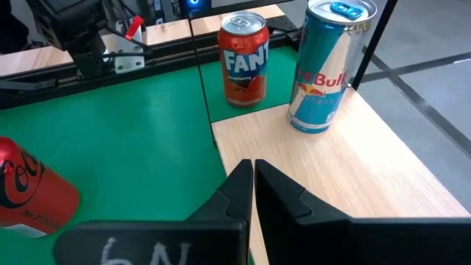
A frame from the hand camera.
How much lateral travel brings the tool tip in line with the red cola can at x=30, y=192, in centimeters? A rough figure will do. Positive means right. -20
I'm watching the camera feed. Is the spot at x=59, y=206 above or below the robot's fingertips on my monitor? below
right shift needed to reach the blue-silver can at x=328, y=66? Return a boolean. true
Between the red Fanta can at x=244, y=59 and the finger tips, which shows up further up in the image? the red Fanta can at x=244, y=59
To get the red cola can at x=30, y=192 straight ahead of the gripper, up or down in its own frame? down
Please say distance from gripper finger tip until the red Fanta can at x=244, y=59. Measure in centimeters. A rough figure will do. 22
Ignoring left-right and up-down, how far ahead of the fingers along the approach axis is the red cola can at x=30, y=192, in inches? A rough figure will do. 3
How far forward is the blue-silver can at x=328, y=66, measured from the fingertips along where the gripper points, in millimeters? 113
